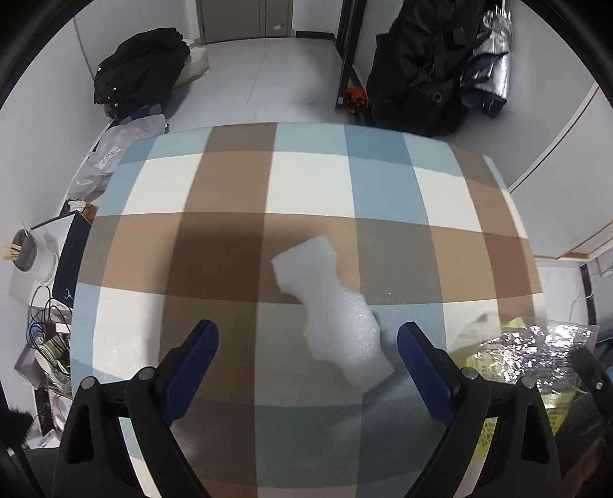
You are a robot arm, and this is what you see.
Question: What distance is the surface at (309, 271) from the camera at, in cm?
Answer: Approximately 14.4 cm.

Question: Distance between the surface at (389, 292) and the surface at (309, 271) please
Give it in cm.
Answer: Approximately 5.3 cm.

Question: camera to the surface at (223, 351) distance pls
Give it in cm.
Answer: Approximately 12.3 cm.

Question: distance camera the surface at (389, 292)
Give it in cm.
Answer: Approximately 14.3 cm.

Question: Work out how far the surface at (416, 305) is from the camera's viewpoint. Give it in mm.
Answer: Approximately 142 mm.

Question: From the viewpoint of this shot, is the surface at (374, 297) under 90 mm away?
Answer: No.

